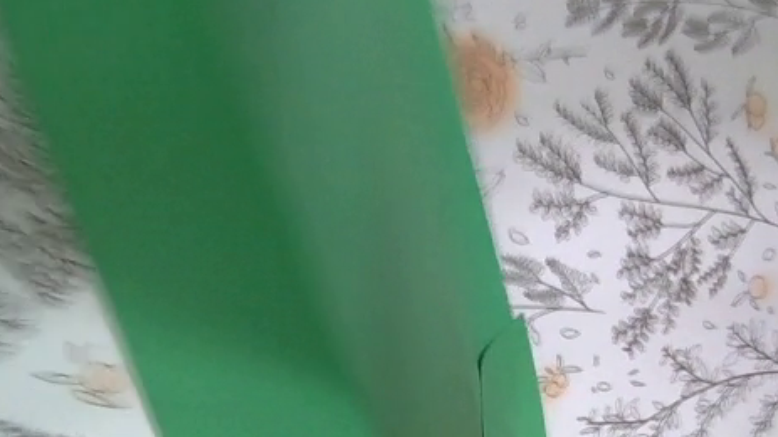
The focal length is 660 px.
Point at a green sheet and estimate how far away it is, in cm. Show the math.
Location: (214, 9)
Edge pixels: (111, 303), (474, 182)
Span in pixels = √((474 − 111)² + (303 − 182)²) = 383 px
Actual span ≈ 10.4 cm
Distance = focal length × actual span / span in pixels = 660 × 10.4 / 383 = 17.9 cm
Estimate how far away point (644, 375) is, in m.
0.230
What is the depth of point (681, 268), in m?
0.235
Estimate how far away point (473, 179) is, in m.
0.201
